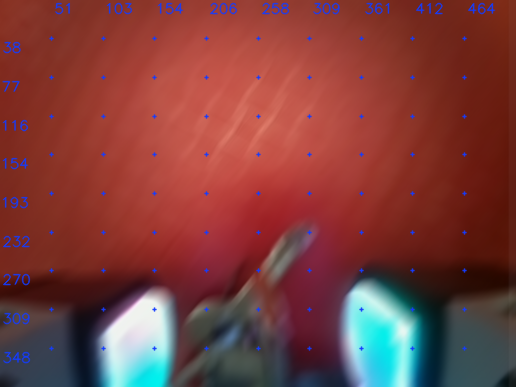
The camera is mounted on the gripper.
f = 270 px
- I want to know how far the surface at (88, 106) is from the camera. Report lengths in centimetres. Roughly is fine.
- 10 centimeters
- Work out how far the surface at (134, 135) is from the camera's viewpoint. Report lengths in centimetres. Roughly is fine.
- 10 centimeters
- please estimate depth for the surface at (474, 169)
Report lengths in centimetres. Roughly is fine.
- 9 centimeters
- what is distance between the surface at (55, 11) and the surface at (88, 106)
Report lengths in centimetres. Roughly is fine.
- 4 centimeters
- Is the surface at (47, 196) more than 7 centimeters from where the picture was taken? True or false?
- True
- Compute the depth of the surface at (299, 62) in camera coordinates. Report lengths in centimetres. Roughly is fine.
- 9 centimeters
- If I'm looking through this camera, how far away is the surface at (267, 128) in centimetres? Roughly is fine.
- 10 centimeters
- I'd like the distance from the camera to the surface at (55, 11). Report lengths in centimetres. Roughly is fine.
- 10 centimeters
